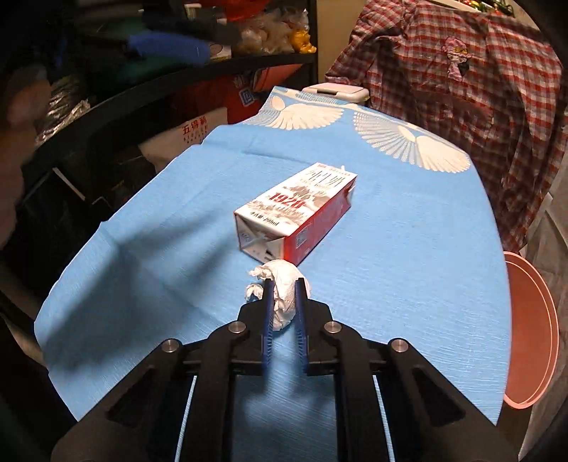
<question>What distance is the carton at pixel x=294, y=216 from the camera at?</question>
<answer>around 5.7 inches</answer>
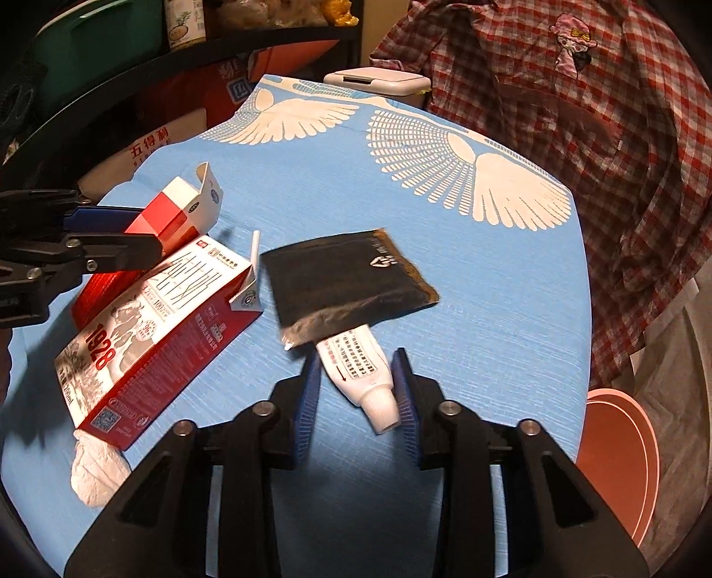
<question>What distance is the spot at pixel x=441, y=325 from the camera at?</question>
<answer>around 5.6 inches</answer>
